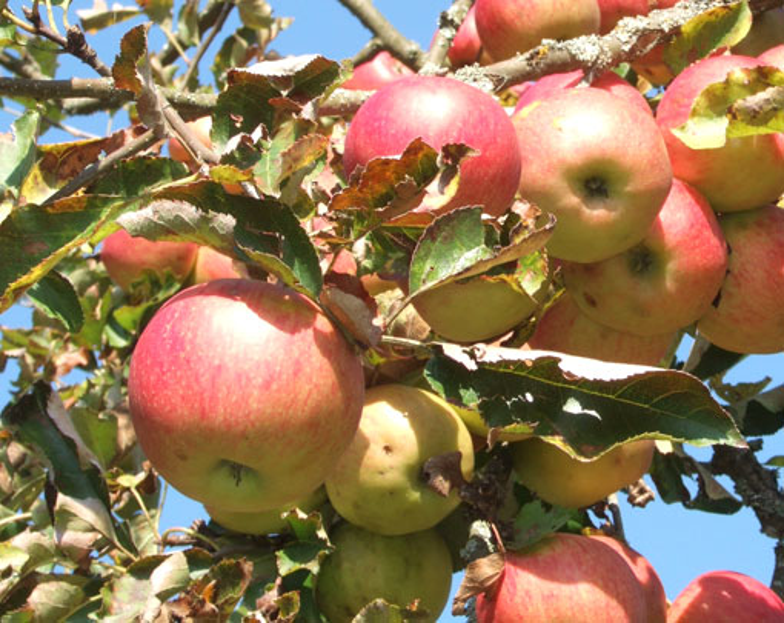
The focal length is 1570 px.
the apple seen at (245,396) z-depth: 0.465 m
further back: the leaf seen at (581,399) or the spot at pixel (612,319): the spot at pixel (612,319)
far object the small unripe apple seen at (398,462) vs the spot at pixel (271,336): the small unripe apple seen at (398,462)
